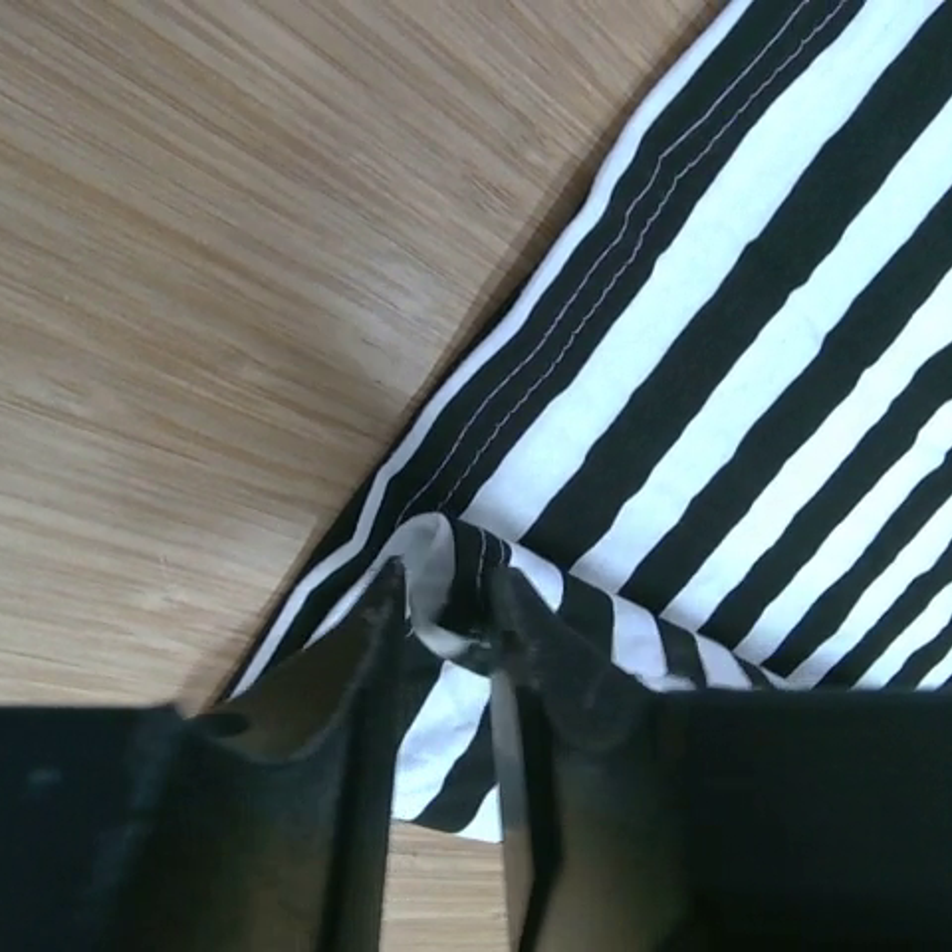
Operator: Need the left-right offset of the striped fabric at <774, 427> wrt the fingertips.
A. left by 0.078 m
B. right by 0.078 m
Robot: B. right by 0.078 m
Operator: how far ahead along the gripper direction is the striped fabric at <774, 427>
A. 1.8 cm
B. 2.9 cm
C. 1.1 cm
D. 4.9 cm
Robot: D. 4.9 cm
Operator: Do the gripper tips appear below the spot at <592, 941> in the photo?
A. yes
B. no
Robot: B. no
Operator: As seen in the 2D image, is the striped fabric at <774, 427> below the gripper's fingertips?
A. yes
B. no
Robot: B. no
